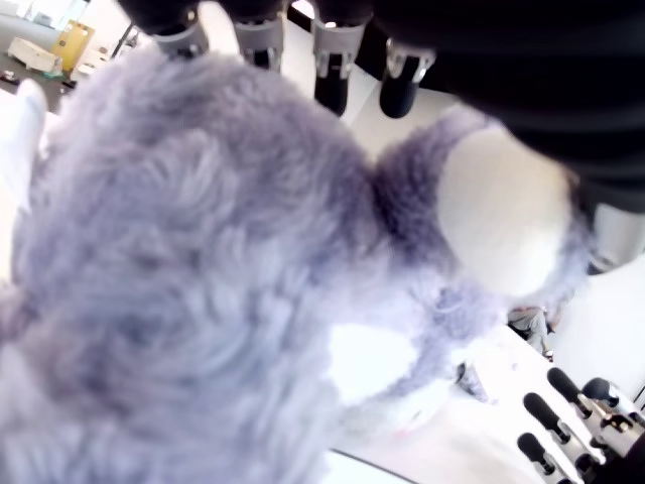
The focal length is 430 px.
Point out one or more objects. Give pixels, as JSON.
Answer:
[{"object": "doll", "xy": [202, 281]}]

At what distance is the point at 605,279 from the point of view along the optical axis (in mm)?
3127
